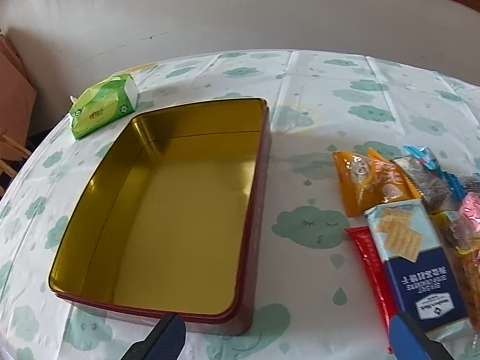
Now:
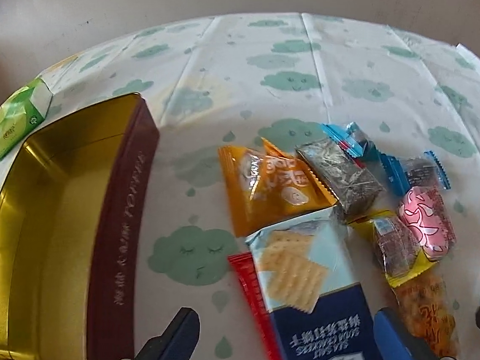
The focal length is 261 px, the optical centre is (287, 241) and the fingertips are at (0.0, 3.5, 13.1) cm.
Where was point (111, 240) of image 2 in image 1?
[257, 204]
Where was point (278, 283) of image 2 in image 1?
[391, 241]
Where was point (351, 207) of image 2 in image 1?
[431, 201]
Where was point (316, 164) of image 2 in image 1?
[406, 171]
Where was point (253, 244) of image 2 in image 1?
[371, 215]
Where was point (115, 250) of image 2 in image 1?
[258, 213]
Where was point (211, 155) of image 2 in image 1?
[320, 159]
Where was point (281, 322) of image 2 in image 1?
[394, 267]
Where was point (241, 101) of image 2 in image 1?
[335, 123]
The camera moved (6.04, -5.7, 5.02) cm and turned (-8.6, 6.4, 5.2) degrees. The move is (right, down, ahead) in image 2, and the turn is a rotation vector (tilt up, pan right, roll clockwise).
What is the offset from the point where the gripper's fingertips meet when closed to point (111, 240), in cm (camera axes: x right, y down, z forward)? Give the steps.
Match in image 1: (257, 204)
Lens distortion: too large to triangulate
Estimated depth ≈ 13.5 cm
Right of the camera ≈ -10.9 cm
Down from the camera ≈ -0.1 cm
From the fingertips = (right, down, depth) - fingertips = (-10.9, -0.1, 13.5) - (0.0, 3.5, 13.1) = (-10.9, -3.6, 0.4) cm
Between the fingers? no
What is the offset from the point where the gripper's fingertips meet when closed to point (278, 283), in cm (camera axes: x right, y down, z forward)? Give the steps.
Match in image 1: (391, 241)
Lens distortion: small
Corrected for the turn = (391, 241) rotated by (8.6, -6.4, -5.2) degrees = (358, 194)
Disparity in y = 194 - 283 = -89 px
Pixels from centre = 194 - 241 = -47 px
Depth = (focal length × move down - pixels from centre × move ahead) / disparity = (261 × (-5.7) - (-47) × 5.02) / (-89) = (-1487.7 - (-235.94)) / (-89) = -1251.76 / (-89) = 14.1 cm
Right of the camera = (x - centre x) × depth / focal length = (278 - 287) × 14.1 / 261 = -0.5 cm
Down from the camera = (y - centre y) × depth / focal length = (283 - 241) × 14.1 / 261 = 2.3 cm
From the fingertips = (right, down, depth) - fingertips = (-0.5, 2.3, 14.1) - (0.0, 3.5, 13.1) = (-0.5, -1.2, 1.0) cm
Between the fingers? maybe
